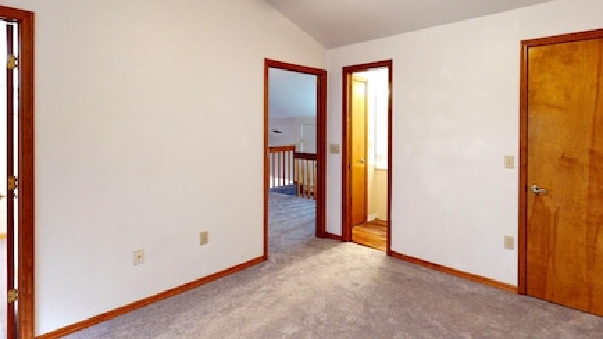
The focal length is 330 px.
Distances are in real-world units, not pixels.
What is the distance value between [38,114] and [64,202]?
0.58 meters

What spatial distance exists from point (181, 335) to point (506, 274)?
256 cm

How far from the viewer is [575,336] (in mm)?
1954

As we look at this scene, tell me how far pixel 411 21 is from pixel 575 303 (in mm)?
2784

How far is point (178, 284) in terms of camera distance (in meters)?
3.04

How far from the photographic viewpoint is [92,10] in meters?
2.49

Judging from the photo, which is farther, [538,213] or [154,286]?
[154,286]

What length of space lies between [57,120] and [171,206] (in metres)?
0.97

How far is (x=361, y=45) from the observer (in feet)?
12.1

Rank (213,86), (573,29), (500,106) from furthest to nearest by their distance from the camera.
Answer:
(213,86), (500,106), (573,29)

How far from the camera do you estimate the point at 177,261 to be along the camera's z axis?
3.02m

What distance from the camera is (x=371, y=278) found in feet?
10.1

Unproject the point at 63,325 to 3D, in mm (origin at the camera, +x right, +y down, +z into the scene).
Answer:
(-1523, 1023, 2512)

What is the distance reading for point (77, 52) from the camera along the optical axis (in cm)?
245

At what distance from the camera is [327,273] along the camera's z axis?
3.23 m

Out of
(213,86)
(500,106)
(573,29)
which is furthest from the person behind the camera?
(213,86)

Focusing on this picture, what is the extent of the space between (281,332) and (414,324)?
927 mm

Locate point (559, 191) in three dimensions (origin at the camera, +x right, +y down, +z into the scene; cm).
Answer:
(202, 17, 229)

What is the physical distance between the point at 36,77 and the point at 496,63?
331cm

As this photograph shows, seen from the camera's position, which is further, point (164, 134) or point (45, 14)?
point (164, 134)

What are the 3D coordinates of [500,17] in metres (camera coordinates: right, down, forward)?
(1.70, -1.30, 2.52)

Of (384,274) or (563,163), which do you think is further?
(384,274)

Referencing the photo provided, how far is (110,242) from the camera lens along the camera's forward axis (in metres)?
2.68
